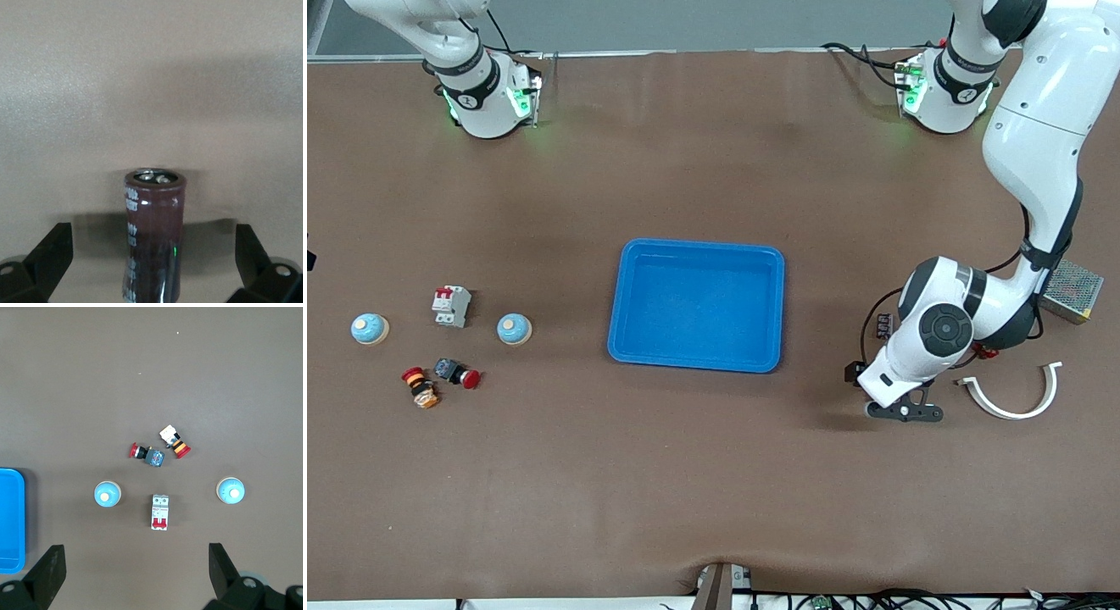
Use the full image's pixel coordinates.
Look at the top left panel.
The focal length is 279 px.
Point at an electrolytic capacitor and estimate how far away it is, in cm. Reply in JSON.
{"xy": [153, 238], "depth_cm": 12.2}
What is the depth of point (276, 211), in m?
0.150
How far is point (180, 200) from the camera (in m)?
0.126
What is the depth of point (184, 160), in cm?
14.6
